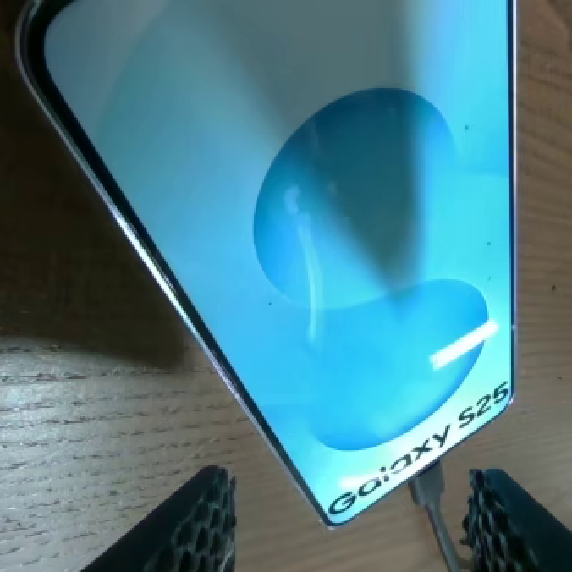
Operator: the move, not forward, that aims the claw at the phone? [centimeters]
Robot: left: 1, up: 6
